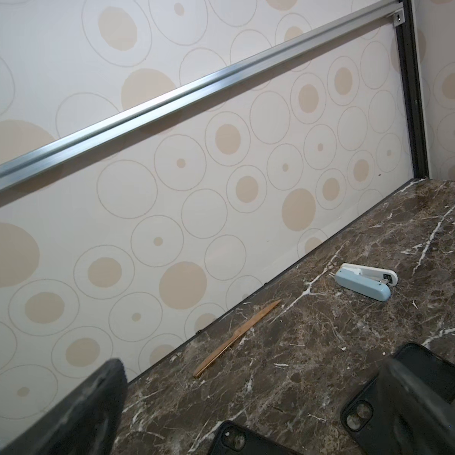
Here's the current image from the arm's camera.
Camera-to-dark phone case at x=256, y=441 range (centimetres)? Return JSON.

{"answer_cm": 33.6}

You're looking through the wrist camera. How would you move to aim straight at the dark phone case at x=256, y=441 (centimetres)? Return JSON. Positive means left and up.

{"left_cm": -0.9, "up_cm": -29.9}

